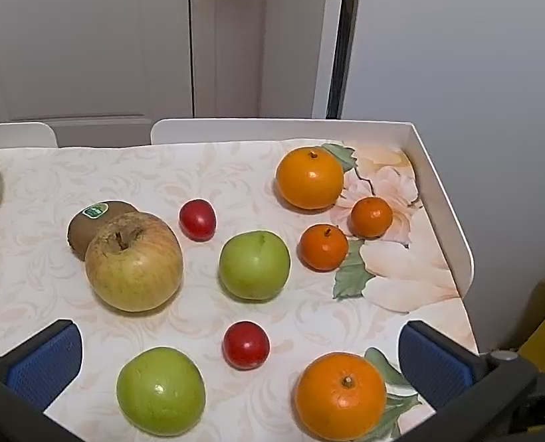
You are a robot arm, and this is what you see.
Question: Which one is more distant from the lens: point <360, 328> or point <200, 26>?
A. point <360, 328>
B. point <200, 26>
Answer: B

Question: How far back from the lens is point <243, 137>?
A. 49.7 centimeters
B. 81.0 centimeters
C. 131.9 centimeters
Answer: A

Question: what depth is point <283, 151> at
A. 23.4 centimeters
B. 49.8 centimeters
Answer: B

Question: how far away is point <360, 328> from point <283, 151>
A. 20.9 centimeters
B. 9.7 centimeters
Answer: A

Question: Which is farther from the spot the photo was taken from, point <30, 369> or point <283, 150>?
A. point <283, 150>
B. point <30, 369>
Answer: A

